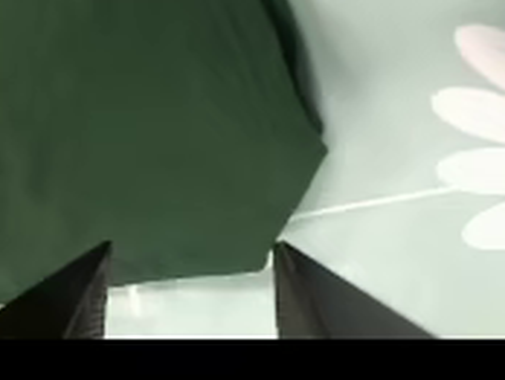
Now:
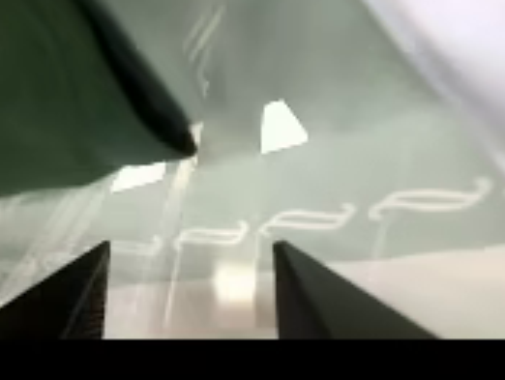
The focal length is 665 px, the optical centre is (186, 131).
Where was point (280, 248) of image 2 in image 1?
on the gripper
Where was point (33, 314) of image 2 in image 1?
on the gripper
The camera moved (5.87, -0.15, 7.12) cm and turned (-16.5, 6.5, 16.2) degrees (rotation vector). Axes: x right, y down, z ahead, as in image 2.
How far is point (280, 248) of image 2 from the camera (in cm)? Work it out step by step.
Same point in image 1: it moves with the camera, so can't triangulate
Depth by eye ~ 19.1 cm
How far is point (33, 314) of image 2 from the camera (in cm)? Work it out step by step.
Same point in image 1: it moves with the camera, so can't triangulate
Depth by eye ~ 14.0 cm
